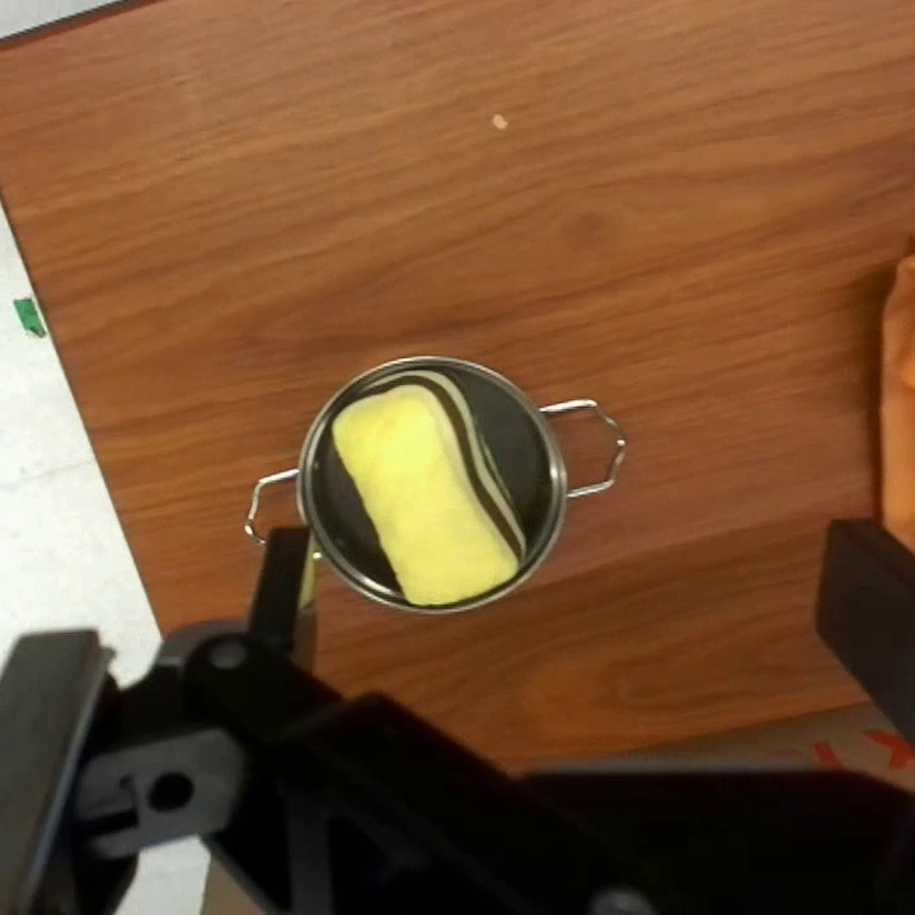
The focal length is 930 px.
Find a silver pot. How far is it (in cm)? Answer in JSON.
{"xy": [514, 423], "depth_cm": 33.7}
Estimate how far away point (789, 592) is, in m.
0.377
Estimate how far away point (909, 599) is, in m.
0.135
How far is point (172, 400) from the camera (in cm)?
36.7
